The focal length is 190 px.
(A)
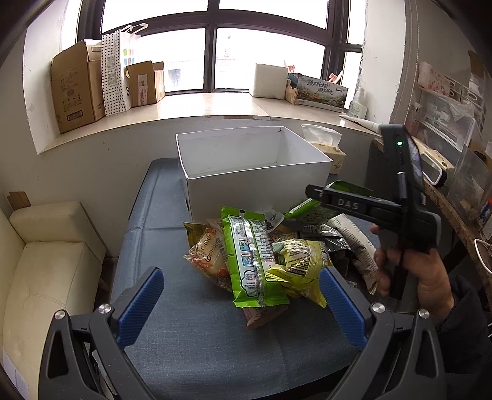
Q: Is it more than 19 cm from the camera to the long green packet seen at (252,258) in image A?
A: yes
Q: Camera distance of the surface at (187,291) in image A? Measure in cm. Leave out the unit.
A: 25.8
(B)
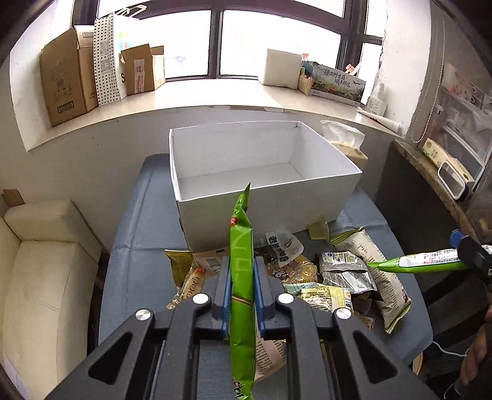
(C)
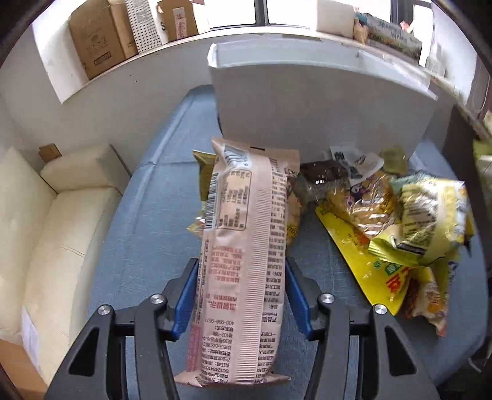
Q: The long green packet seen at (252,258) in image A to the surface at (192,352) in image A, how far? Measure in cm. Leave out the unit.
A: 15.3
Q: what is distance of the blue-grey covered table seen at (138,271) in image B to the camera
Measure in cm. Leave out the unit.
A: 24.6
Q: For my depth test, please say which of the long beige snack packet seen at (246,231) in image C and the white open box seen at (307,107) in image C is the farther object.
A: white open box
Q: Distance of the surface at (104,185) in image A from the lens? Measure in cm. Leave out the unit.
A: 55.7
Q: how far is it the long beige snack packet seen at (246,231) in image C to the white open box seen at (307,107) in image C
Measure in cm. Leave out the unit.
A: 12.8
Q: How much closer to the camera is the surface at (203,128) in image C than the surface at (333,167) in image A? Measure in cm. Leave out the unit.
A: 24.8
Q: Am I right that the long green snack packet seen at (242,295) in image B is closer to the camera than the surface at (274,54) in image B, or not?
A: yes
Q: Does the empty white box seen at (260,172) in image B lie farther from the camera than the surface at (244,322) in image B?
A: yes
